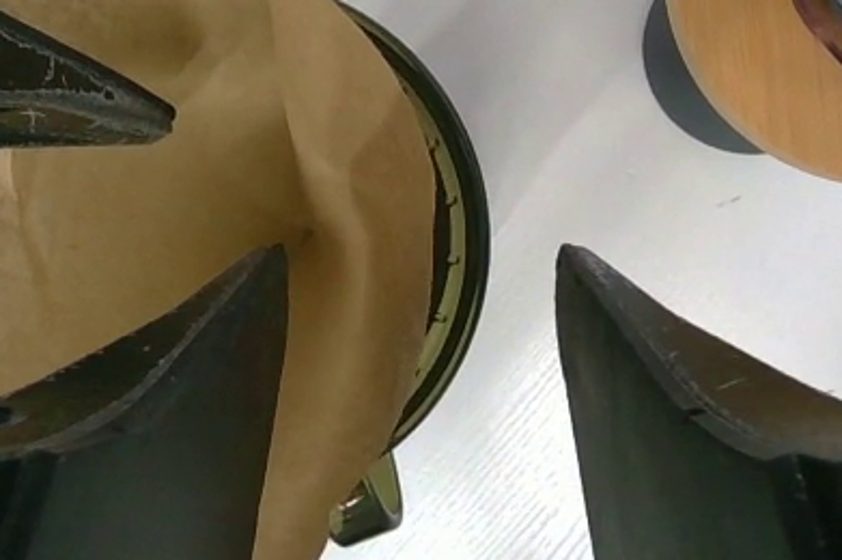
L/R offset from the gripper to the round wooden disc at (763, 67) = 4 inches right
L/R offset from the gripper to the brown paper coffee filter at (31, 259) = 3 inches left
the round wooden disc distance along gripper axis = 3 inches
